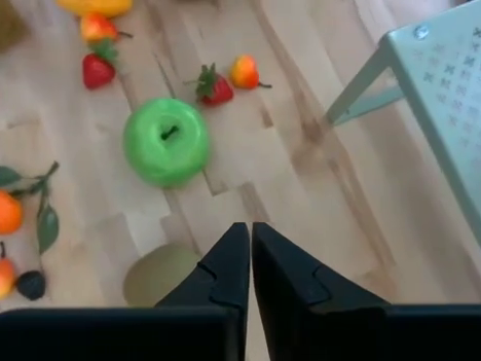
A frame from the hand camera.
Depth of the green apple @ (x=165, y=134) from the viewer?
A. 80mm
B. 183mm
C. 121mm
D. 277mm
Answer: D.
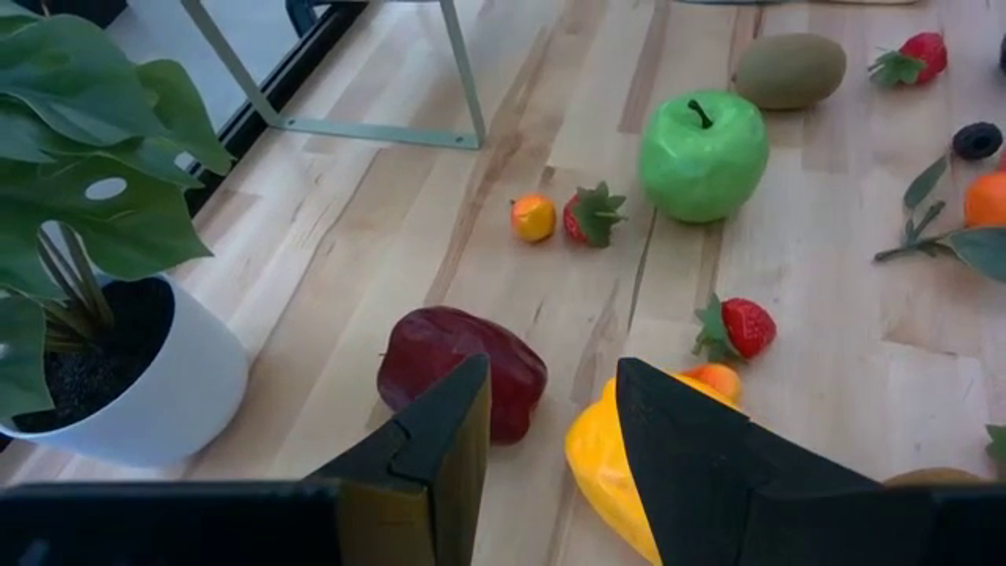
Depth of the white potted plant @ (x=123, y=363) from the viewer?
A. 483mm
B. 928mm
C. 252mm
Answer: C.
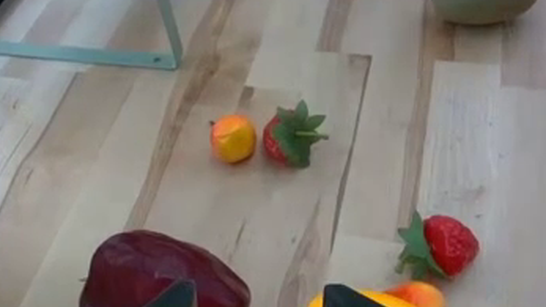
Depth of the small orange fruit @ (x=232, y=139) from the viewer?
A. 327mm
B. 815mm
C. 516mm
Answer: A.
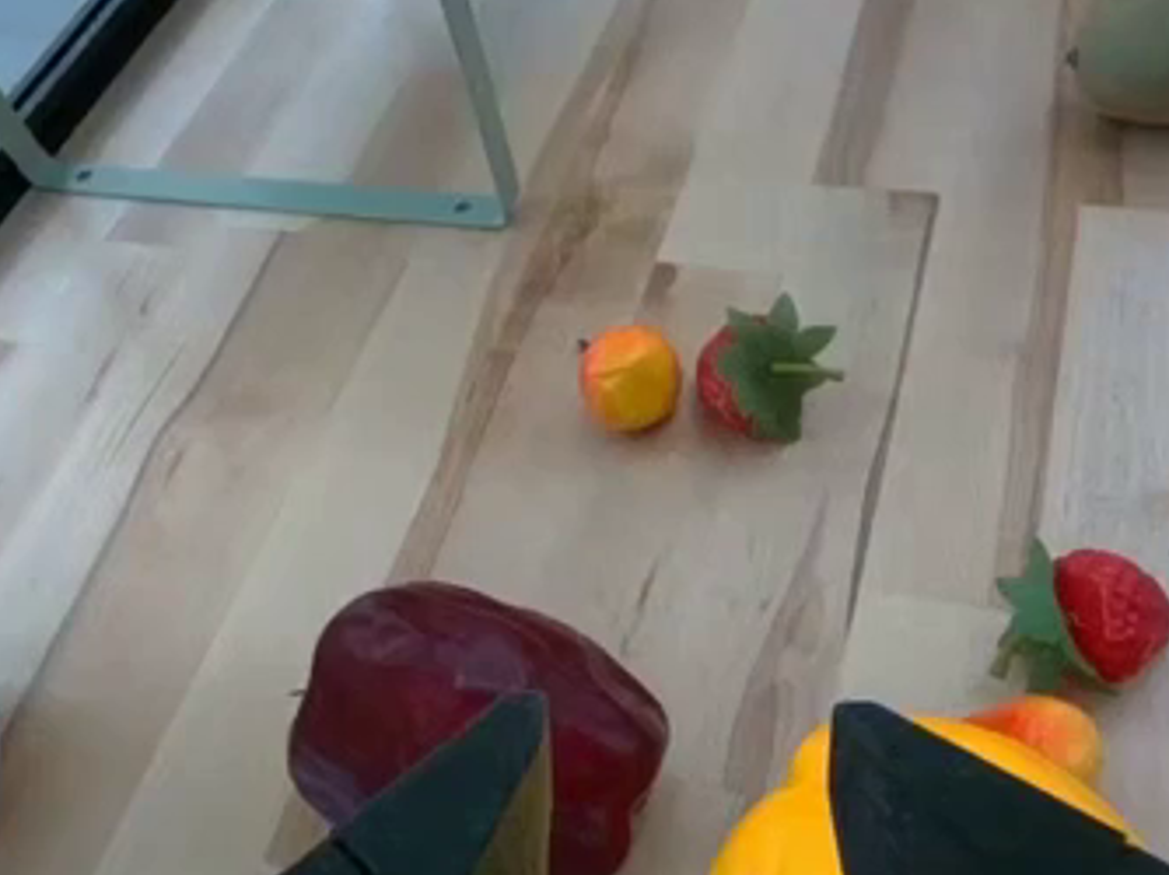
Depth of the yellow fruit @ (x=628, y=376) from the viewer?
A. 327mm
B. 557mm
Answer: A.
